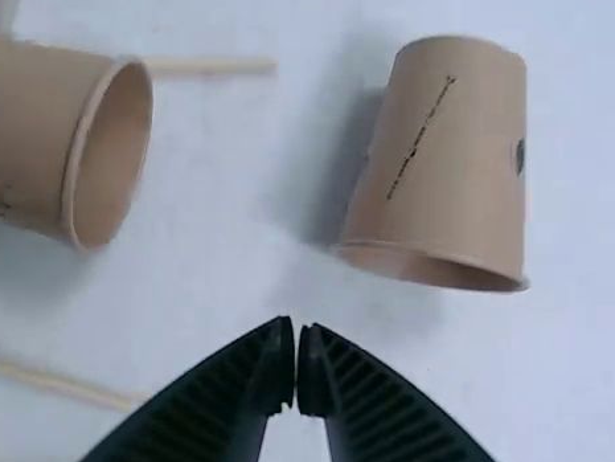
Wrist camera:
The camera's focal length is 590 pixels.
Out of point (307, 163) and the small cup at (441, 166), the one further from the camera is point (307, 163).
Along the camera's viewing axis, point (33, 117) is 0.180 m out.
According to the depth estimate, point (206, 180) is 0.257 m from the camera.
